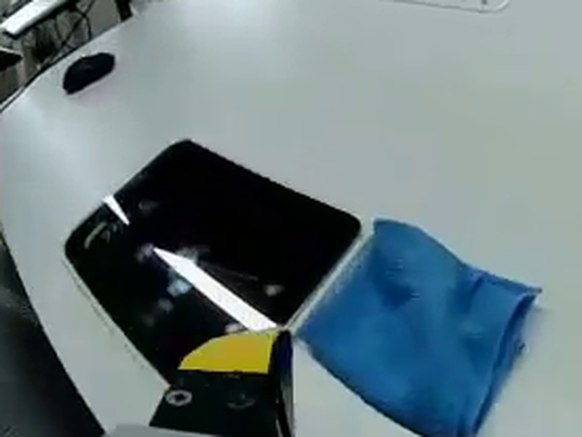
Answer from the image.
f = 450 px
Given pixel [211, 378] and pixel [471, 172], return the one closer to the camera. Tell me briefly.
Between pixel [211, 378] and pixel [471, 172], the one closer to the camera is pixel [211, 378].
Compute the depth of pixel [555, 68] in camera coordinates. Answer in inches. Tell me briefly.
Pixel [555, 68] sits 13.5 inches from the camera.
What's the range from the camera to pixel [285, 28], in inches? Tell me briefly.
The range from the camera to pixel [285, 28] is 21.9 inches.
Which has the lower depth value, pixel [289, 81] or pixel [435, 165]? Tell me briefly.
Weighing pixel [289, 81] against pixel [435, 165] for camera distance, the nearer is pixel [435, 165].
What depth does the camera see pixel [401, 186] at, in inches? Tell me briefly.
Pixel [401, 186] lies at roughly 11.5 inches from the camera.
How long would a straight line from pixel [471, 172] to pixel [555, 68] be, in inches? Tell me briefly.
As the crow flies, pixel [471, 172] to pixel [555, 68] is 6.8 inches.
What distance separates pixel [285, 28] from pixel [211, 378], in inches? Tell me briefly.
The distance of pixel [285, 28] from pixel [211, 378] is about 21.3 inches.
